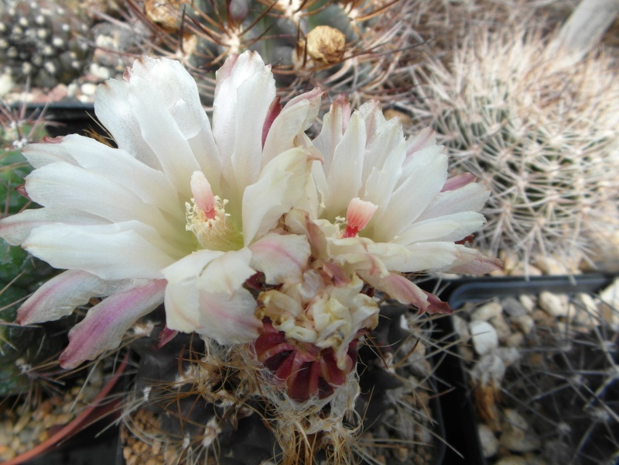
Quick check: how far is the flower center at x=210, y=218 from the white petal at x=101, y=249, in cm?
2.3
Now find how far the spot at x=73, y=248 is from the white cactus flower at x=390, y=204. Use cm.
4.9
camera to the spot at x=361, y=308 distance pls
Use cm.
8.5
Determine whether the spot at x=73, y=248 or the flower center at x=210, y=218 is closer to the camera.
spot at x=73, y=248
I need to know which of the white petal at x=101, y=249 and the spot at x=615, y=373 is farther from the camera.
spot at x=615, y=373
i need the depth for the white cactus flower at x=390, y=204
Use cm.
10.2
